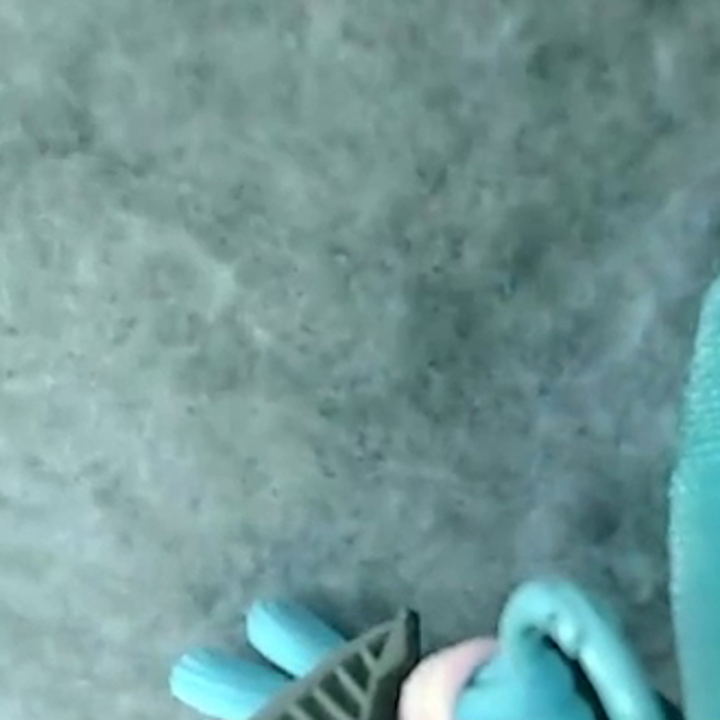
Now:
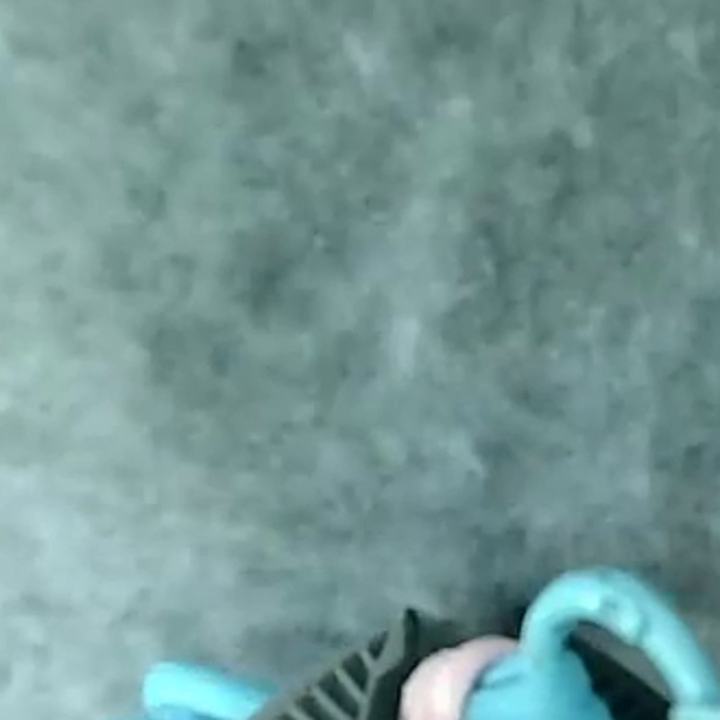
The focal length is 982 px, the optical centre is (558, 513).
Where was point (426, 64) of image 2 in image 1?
[711, 90]
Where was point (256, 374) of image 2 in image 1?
[501, 347]
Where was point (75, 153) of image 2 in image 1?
[385, 130]
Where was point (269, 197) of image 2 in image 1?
[548, 189]
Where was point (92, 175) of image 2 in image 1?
[396, 151]
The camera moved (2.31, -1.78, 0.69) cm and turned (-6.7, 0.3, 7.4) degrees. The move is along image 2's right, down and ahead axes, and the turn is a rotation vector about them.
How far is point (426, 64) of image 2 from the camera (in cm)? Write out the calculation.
Same point in image 1: (711, 90)
Lens distortion: small
Without the rotation = (711, 90) rotated by (6.7, -0.3, -7.4) degrees = (648, -71)
Parallax in x = 648 − 426 = 222 px
Pixels from centre = 648 − 558 = 90 px
Depth = (focal length × move right − pixels from centre × move ahead) ÷ parallax = (982 × 2.31 − 90 × 0.69) ÷ 222 = (2268.42 − 62.1) ÷ 222 = 2206.32 ÷ 222 = 9.9 cm
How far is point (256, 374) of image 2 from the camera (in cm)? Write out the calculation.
Same point in image 1: (501, 347)
Lens distortion: small
Without the rotation = (501, 347) rotated by (6.7, -0.3, -7.4) degrees = (465, 236)
Parallax in x = 465 − 256 = 209 px
Pixels from centre = 465 − 558 = -93 px
Depth = (focal length × move right − pixels from centre × move ahead) ÷ parallax = (982 × 2.31 − (-93) × 0.69) ÷ 209 = (2268.42 − (-64.17)) ÷ 209 = 2332.59 ÷ 209 = 11.2 cm
